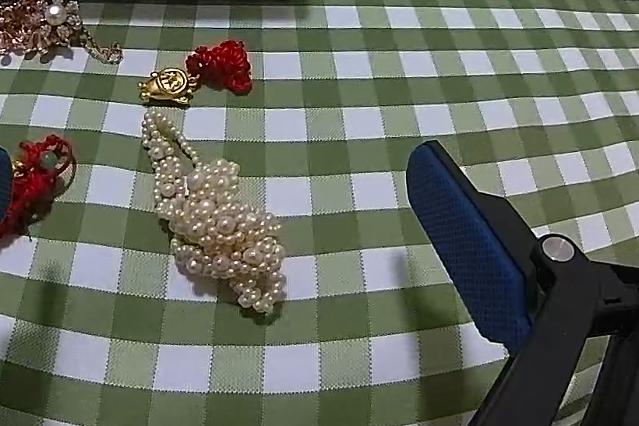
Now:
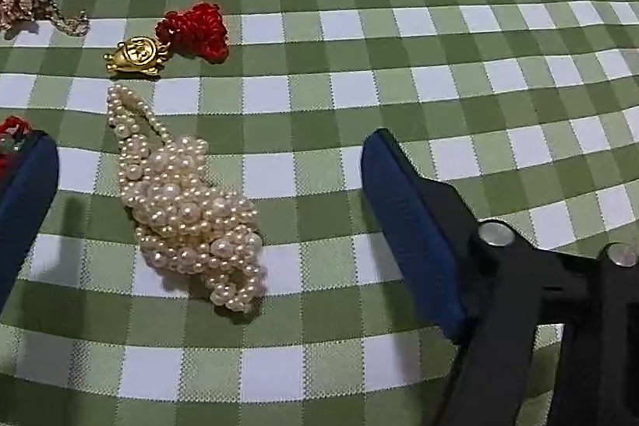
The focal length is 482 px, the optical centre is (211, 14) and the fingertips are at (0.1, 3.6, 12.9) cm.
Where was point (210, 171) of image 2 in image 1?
[239, 191]
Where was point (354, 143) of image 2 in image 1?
[364, 170]
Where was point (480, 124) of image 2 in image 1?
[473, 156]
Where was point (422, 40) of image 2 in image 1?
[424, 81]
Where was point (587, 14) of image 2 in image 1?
[574, 60]
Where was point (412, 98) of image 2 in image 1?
[414, 132]
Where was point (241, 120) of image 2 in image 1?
[263, 147]
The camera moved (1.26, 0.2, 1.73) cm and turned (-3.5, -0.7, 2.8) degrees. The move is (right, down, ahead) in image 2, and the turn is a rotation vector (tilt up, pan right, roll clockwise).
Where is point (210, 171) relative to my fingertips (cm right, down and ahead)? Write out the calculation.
Match in image 1: (239, 191)
Lens distortion: small
Corrected for the turn = (239, 191) rotated by (3.5, 0.7, -2.8) degrees = (252, 157)
Disparity in x = 252 − 210 = 42 px
Pixels from centre = 252 − 211 = 41 px
Depth = (focal length × move right − pixels from centre × move ahead) / disparity = (482 × 1.26 − 41 × 1.73) / 42 = (607.32 − 70.93) / 42 = 536.39 / 42 = 12.8 cm
Right of the camera = (x − centre x) × depth / focal length = (210 − 211) × 12.8 / 482 = 0.0 cm
Down from the camera = (y − centre y) × depth / focal length = (171 − 14) × 12.8 / 482 = 4.2 cm
From the fingertips = (right, down, depth) − fingertips = (0.0, 4.2, 12.8) − (0.1, 3.6, 12.9) = (-0.1, 0.6, -0.1) cm
Between the fingers? yes
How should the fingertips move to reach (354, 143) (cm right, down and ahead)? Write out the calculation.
Match in image 1: (364, 170)
Lens distortion: too large to triangulate
Estimated depth ≈ 13.5 cm
Right of the camera ≈ 4.2 cm
Down from the camera ≈ 3.9 cm
From the fingertips = (right, down, depth) − fingertips = (4.2, 3.9, 13.5) − (0.1, 3.6, 12.9) = (4.1, 0.3, 0.6) cm
Between the fingers? maybe
